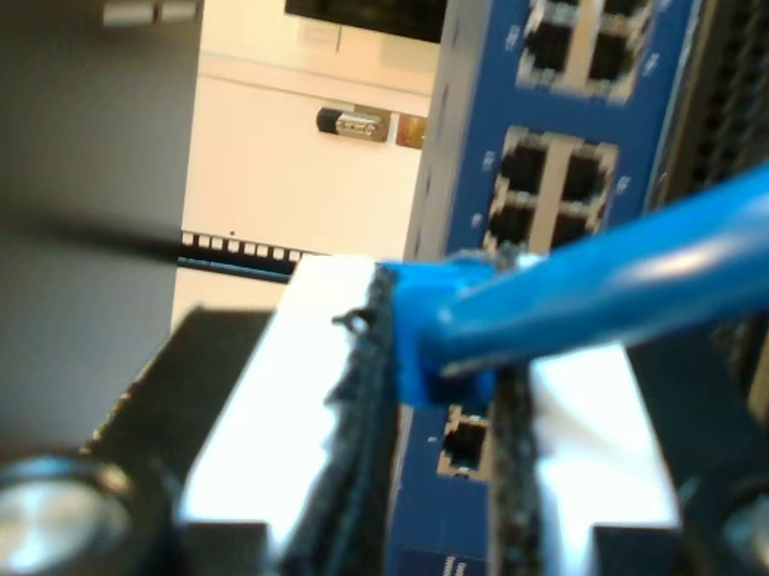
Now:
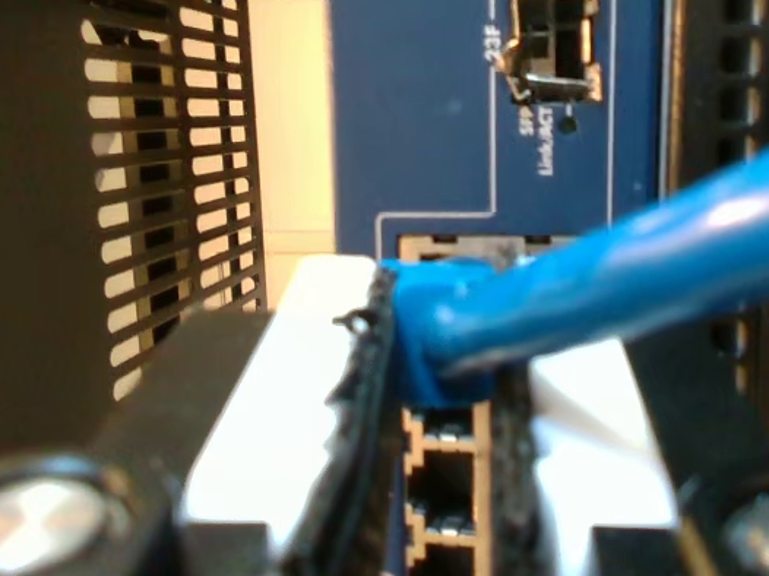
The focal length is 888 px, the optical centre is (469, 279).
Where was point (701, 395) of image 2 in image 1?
on the gripper
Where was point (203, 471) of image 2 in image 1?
on the gripper
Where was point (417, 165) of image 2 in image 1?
out of view
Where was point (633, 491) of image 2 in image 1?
on the gripper
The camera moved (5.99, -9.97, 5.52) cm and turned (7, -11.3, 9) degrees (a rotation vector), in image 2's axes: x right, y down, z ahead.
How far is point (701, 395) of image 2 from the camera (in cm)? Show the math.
Match in image 1: it moves with the camera, so can't triangulate
Depth by eye ~ 8.2 cm
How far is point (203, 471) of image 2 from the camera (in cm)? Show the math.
Match in image 1: it moves with the camera, so can't triangulate
Depth by eye ~ 7.1 cm
